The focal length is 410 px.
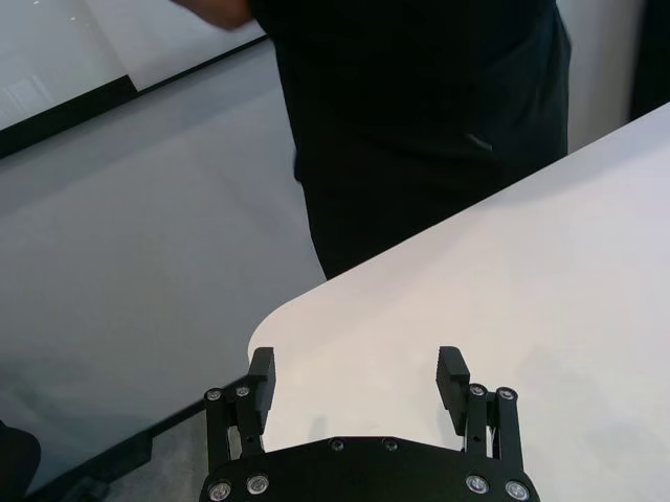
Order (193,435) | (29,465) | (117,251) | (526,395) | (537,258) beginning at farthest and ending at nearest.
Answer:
(193,435)
(117,251)
(29,465)
(537,258)
(526,395)

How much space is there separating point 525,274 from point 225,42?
3.361 ft

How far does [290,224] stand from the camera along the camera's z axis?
1.340 meters

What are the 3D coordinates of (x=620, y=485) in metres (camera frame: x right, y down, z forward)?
(0.125, 0.100, 0.176)

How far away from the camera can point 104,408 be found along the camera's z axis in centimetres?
139.0

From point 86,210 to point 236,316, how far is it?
562mm

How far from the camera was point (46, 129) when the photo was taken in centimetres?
100.6

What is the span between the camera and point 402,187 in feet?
1.655

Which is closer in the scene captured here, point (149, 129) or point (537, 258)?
point (537, 258)

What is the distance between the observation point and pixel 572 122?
59.14 inches

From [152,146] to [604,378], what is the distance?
115.2 cm

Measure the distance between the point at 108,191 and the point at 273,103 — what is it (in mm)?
522

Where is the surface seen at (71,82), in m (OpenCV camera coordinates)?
(-0.628, -0.422, 0.988)

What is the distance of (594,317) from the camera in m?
0.253

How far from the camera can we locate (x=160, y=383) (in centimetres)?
142.5

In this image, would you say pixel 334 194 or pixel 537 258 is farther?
pixel 334 194

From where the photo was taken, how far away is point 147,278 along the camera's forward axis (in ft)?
4.127

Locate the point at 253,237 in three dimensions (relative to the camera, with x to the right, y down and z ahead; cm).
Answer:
(-24.5, -5.6, 131.8)

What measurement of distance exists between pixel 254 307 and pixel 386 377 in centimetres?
118.6

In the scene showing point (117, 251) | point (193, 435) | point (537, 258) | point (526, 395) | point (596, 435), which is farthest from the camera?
point (193, 435)

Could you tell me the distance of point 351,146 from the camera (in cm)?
48.8

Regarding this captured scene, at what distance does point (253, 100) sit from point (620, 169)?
0.985 metres

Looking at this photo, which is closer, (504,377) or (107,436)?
(504,377)
